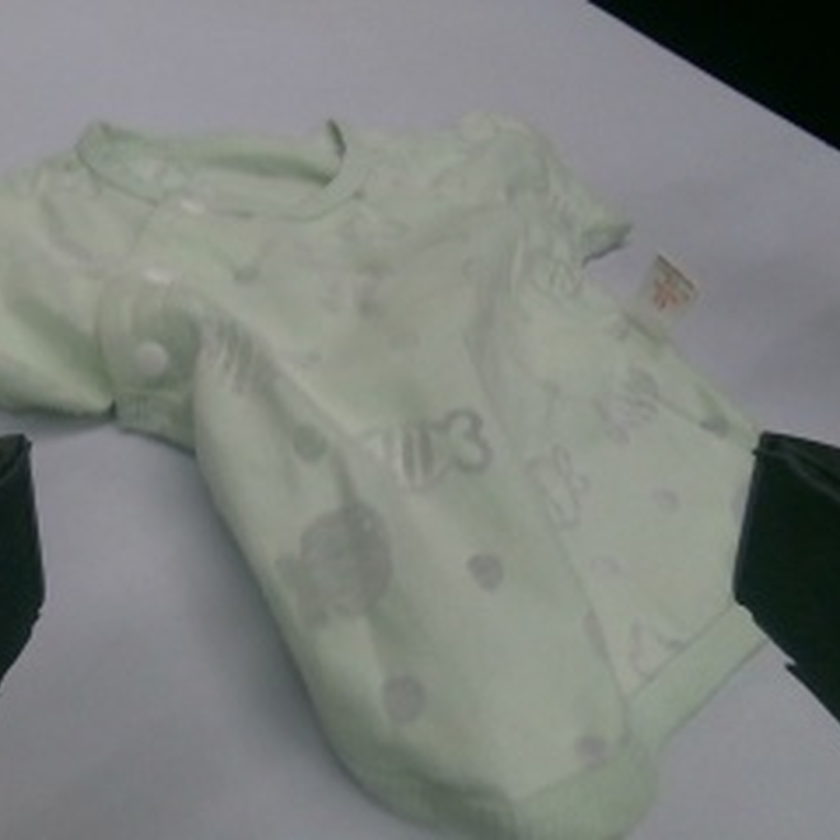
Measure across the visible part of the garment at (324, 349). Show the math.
Physical size ≈ 27.0 cm
Opposite edges: (81, 137), (714, 689)
Size in pixels = sqrt((714 - 81)^2 + (689 - 137)^2) = 840 px
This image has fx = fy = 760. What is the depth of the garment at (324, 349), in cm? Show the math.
Depth = focal length * physical size / size in pixels = 760 * 27.0 / 840 = 24.4 cm
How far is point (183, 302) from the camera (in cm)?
21.6
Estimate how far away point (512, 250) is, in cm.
27.3
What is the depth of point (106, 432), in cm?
19.9
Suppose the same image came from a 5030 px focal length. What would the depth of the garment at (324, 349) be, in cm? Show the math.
Depth = focal length * physical size / size in pixels = 5030 * 27.0 / 840 = 161.7 cm
